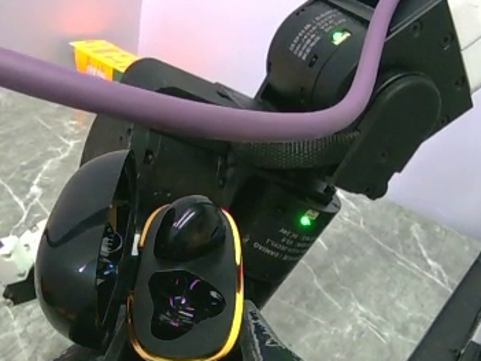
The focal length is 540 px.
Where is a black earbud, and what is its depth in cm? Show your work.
Location: (191, 234)
Endpoints: (159, 229), (225, 229)
Size in the image = 225 − 159 = 66 px
True size ≈ 1.5 cm
Depth = focal length × true size ÷ size in the image = 540 × 1.5 ÷ 66 = 12.3 cm
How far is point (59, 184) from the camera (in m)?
0.639
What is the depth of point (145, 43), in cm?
98.3
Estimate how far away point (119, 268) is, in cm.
10.7
